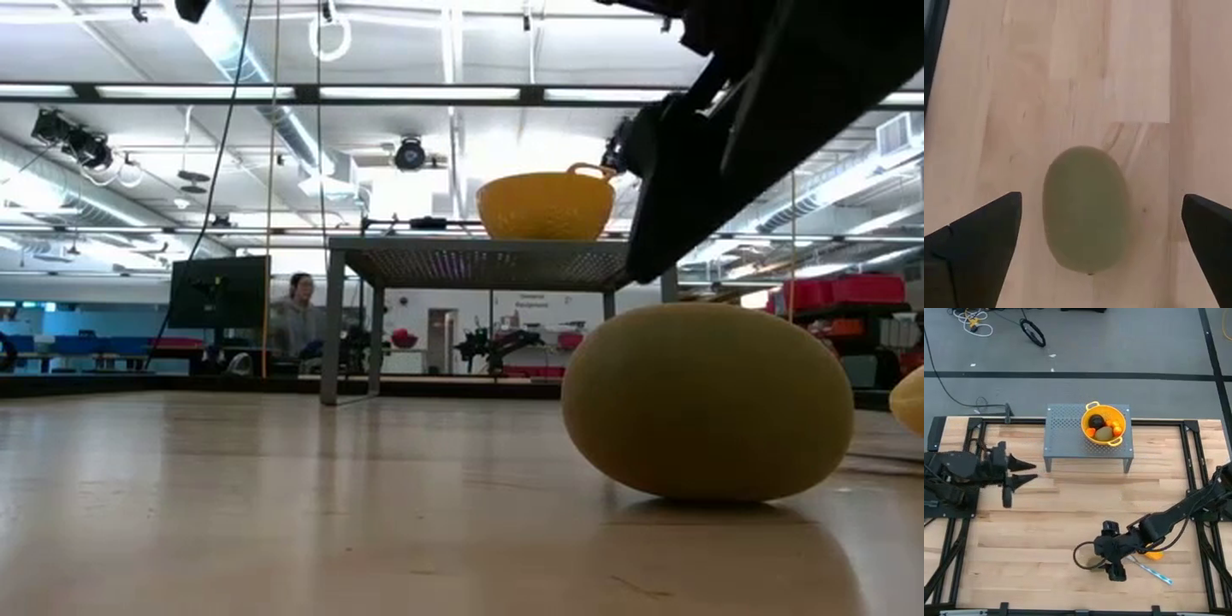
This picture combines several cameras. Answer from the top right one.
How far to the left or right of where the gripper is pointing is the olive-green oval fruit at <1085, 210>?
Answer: left 8 mm
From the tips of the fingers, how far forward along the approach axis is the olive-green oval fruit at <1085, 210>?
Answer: 30 mm
